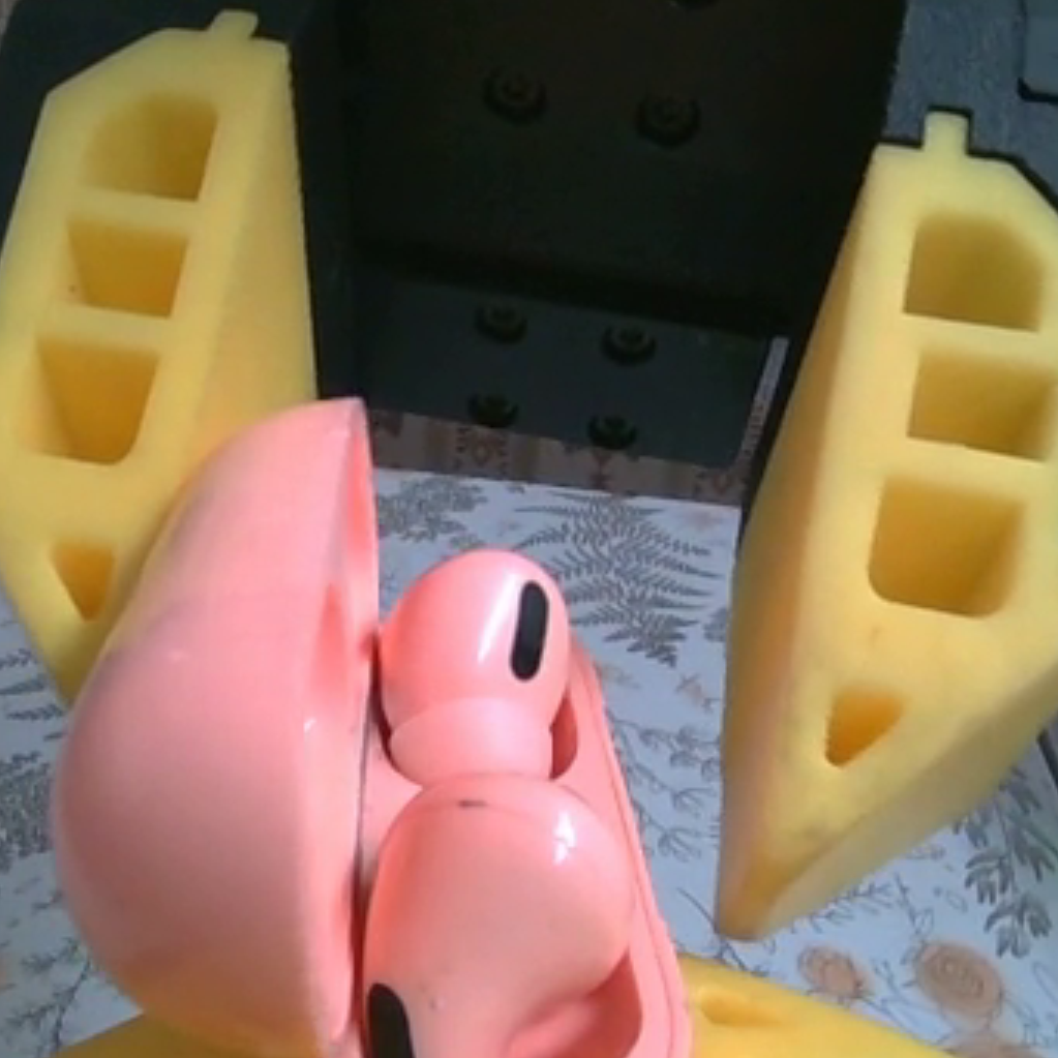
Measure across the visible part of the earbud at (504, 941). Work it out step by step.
Actual size ≈ 1.4 cm
Edge pixels: (364, 941), (628, 941)
Size in pixels = 628 - 364 = 264 px
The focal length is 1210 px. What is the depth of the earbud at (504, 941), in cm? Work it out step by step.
Depth = focal length × actual size / size in pixels = 1210 × 1.4 / 264 = 6.4 cm
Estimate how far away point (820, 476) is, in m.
0.09
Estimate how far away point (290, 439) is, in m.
0.08
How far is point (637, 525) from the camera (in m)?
0.61
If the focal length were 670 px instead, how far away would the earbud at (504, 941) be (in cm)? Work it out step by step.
Depth = focal length × actual size / size in pixels = 670 × 1.4 / 264 = 3.6 cm
